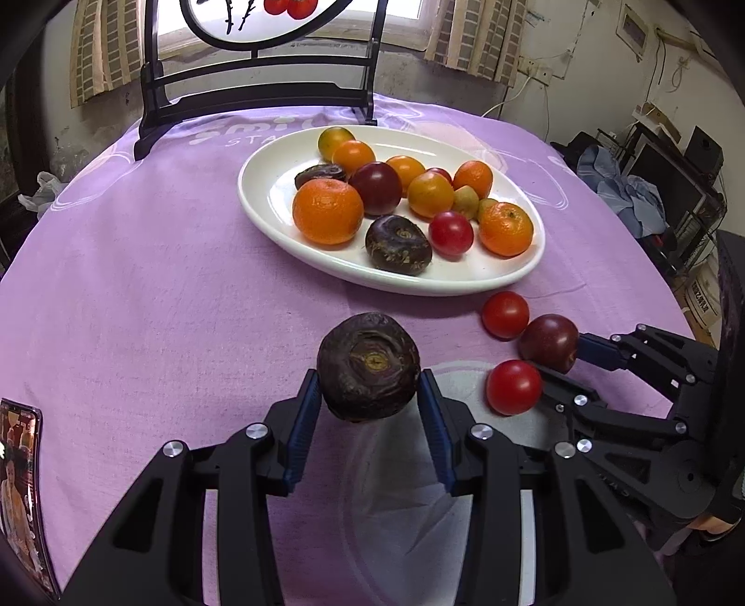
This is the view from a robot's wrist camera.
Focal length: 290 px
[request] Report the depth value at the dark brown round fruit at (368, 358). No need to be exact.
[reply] Roughly 11 cm
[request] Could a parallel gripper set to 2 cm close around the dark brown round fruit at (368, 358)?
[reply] No
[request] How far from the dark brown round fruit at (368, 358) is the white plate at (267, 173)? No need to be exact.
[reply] Roughly 19 cm
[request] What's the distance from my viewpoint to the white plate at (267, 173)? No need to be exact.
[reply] Roughly 22 cm
